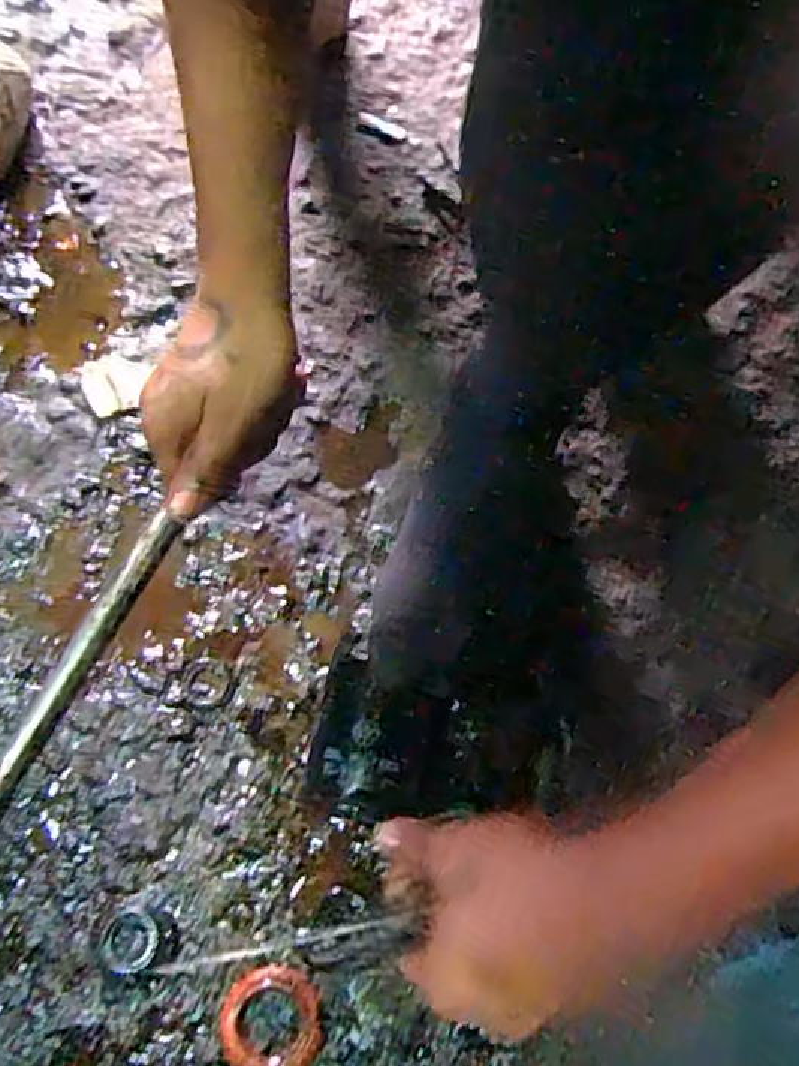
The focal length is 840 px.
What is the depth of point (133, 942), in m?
0.462
